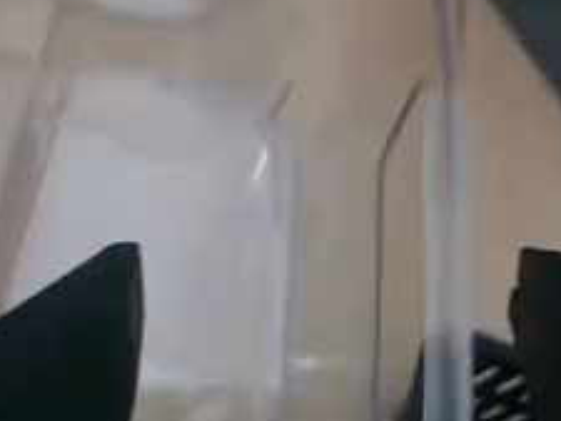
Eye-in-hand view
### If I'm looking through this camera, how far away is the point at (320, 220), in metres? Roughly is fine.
approx. 0.26 m

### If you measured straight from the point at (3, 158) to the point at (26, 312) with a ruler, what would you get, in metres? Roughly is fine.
approx. 0.17 m

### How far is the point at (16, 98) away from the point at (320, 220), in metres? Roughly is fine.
approx. 0.10 m

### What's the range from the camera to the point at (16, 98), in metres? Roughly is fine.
approx. 0.25 m

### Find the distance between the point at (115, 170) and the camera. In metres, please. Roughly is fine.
approx. 0.25 m

